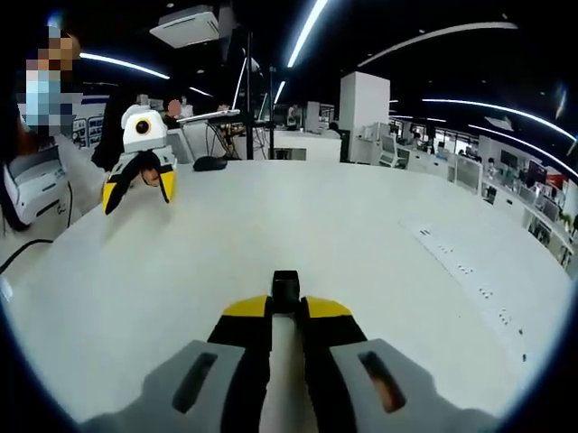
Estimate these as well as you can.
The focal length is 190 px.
The surface at <333, 244> and the white table at <379, 225>: how much farther off is the second one? Reply in plain English. Answer: by 4.0 cm
From where this photo was taken, how far away is the surface at <243, 114>? Reply in plain English. Answer: The surface at <243, 114> sits about 73.4 cm away.
Relative to the camera, is the surface at <349, 115> farther off than the surface at <295, 208>? (yes/no) Answer: Yes.
Assess if the surface at <426, 329> is at a larger distance from the camera than the surface at <402, 228>. (yes/no) Answer: No.
Distance of the surface at <203, 289> from the lens? Reply in plain English. Answer: It's about 13.2 cm away.
distance the surface at <426, 329> and the white table at <379, 225>
Reply in plain English. Answer: They're about 16.1 cm apart.
